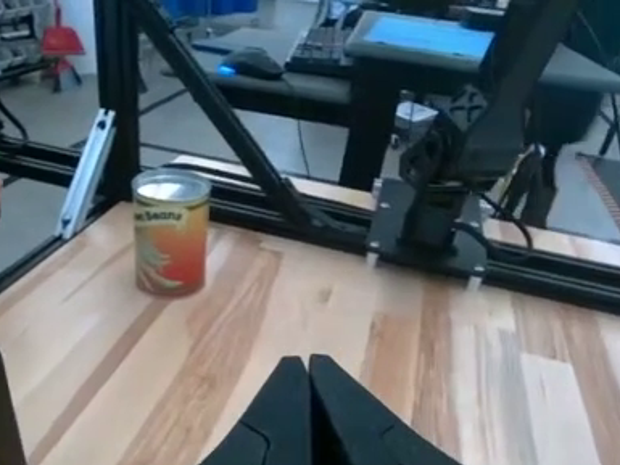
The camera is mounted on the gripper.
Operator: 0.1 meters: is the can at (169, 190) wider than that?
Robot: nope
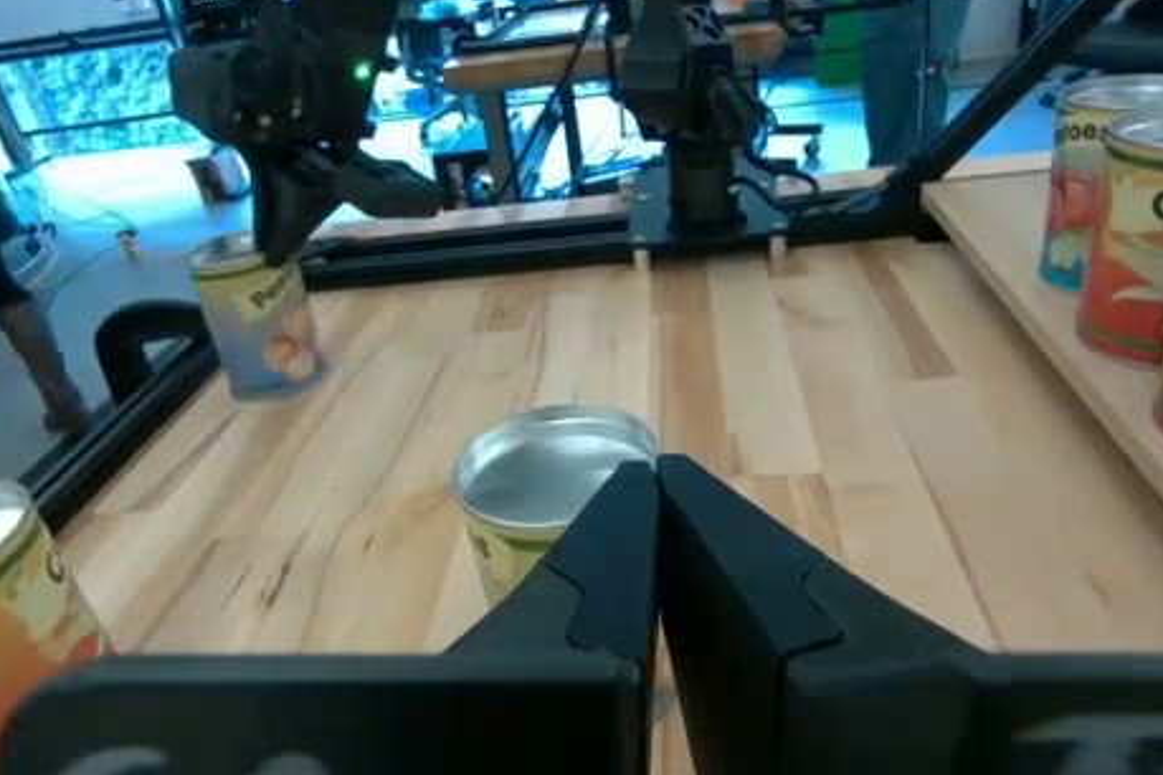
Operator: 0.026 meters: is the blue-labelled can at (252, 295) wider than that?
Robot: yep
